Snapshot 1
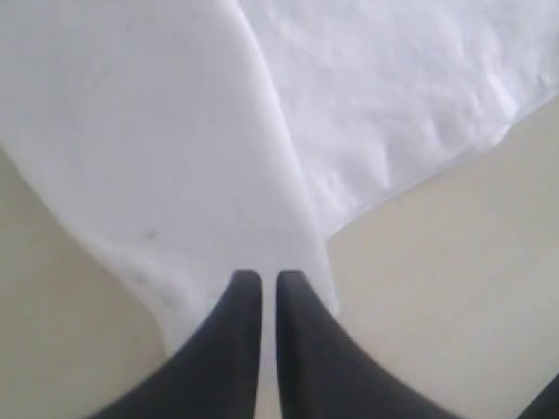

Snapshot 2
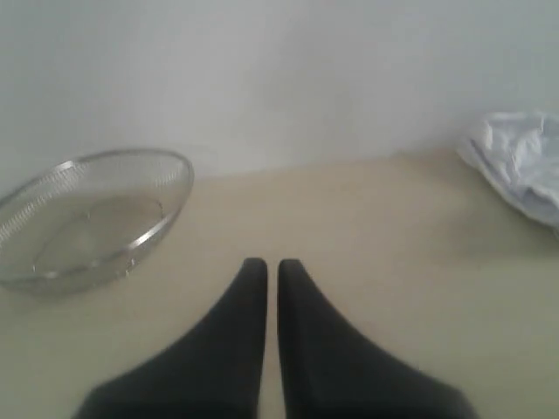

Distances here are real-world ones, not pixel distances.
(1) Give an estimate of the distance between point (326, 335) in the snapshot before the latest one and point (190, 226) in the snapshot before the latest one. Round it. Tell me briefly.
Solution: Straight line: 4 inches.
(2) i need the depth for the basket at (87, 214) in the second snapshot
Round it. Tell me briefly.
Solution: Looks like 23 inches.
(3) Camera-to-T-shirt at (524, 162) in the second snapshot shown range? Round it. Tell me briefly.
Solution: 25 inches.
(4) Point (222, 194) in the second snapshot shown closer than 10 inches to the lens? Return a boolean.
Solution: False
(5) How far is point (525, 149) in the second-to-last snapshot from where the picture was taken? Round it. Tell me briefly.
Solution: About 10 inches from the camera.
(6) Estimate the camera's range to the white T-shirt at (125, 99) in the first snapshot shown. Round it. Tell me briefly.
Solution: That's 6 inches.
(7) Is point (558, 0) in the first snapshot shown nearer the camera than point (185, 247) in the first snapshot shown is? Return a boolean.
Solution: False
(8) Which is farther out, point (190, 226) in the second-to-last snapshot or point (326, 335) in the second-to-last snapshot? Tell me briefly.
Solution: Looks like point (190, 226) in the second-to-last snapshot.
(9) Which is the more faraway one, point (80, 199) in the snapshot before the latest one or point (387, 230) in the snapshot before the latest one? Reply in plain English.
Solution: Point (387, 230) in the snapshot before the latest one, I'd say.
